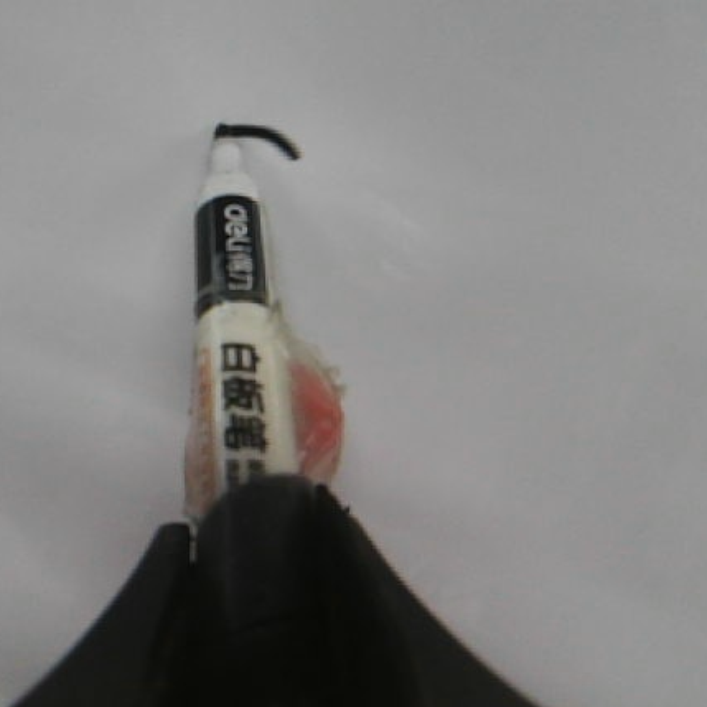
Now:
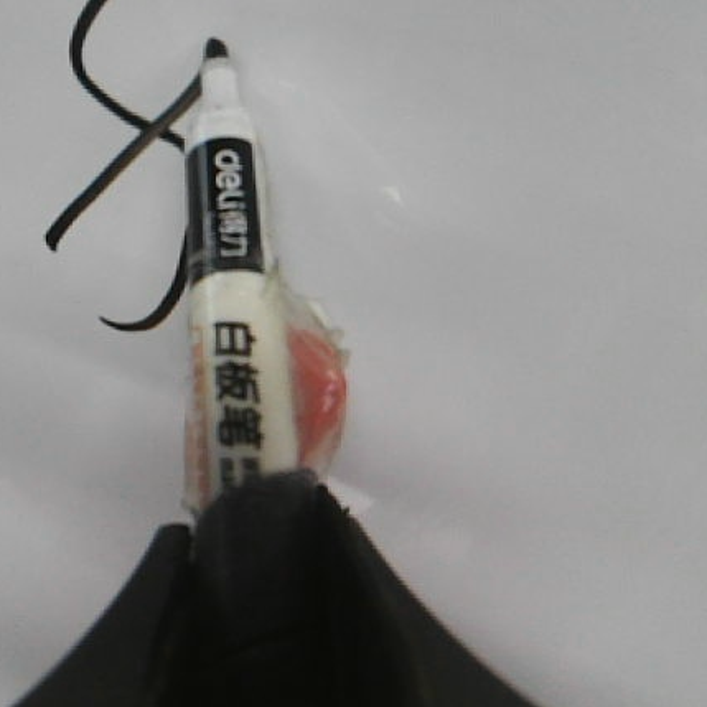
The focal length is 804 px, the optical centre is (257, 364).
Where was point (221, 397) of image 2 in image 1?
moved
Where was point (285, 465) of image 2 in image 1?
moved
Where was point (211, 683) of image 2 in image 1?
on the gripper
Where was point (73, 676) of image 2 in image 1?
on the gripper
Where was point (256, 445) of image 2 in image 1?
moved
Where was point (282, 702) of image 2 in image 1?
on the gripper
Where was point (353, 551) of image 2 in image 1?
on the gripper
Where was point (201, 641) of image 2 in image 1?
on the gripper
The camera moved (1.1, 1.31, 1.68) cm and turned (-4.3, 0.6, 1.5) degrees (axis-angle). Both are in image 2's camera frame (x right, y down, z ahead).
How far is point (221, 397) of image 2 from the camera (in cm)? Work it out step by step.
In image 1: it moved, so can't triangulate
Depth by eye ~ 12.7 cm
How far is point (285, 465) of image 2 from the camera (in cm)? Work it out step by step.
In image 1: it moved, so can't triangulate
Depth by eye ~ 12.3 cm
